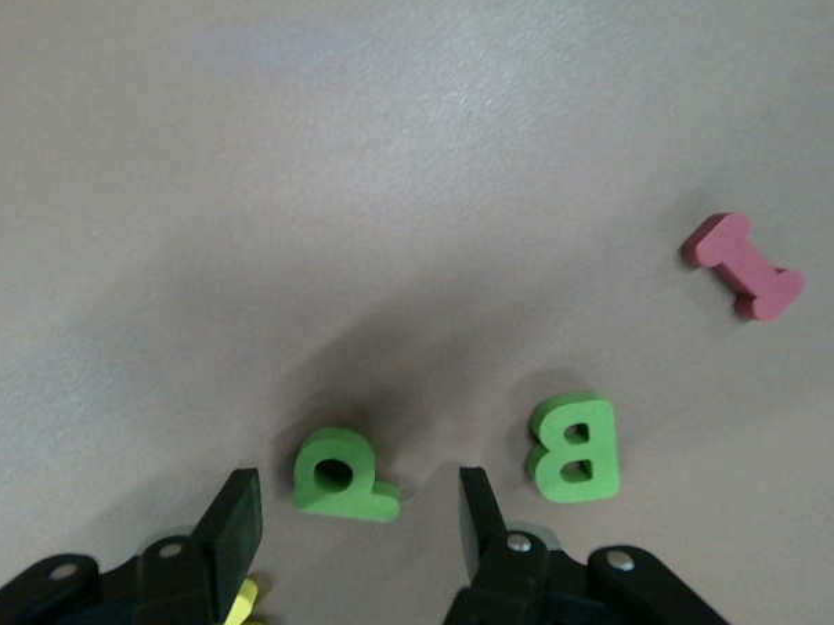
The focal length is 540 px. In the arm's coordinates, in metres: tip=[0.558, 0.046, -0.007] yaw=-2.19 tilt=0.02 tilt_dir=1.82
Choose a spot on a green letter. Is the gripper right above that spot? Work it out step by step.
Green letter: pixel (340, 473)
Where the gripper would land: (359, 490)
Offset right in the picture ≈ -0.006 m
Offset up in the picture ≈ 0.005 m
Picture right, in the arm's axes = (cos(yaw), sin(yaw)) = (cos(-2.19), sin(-2.19)) = (-0.580, -0.814)
Picture up, in the arm's axes = (-sin(yaw), cos(yaw)) = (0.814, -0.580)
Move = offset right * picture right + offset up * picture up = -0.006 * (-0.580, -0.814) + 0.005 * (0.814, -0.580) = (0.008, 0.002) m
New position = tip + move = (0.558, 0.046) + (0.008, 0.002) = (0.566, 0.048) m
Length of the move = sqrt(0.008^2 + 0.002^2) = 0.008 m
Lined up (within 0.02 m)? 0.008 < 0.02, so yes
